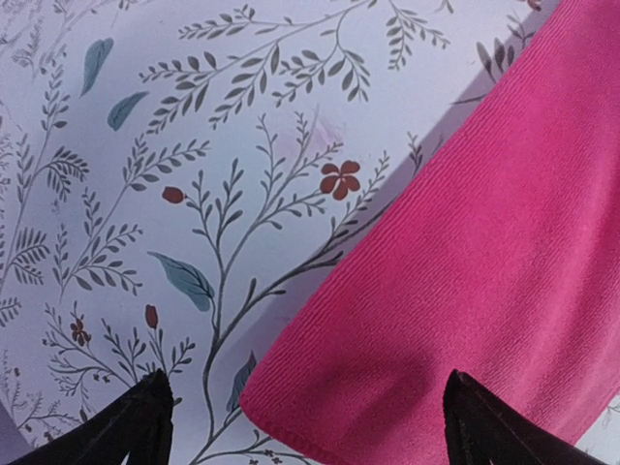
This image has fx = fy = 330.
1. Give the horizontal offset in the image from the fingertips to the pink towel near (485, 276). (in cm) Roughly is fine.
6 centimetres to the right
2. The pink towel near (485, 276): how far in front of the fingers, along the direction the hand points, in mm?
24 millimetres
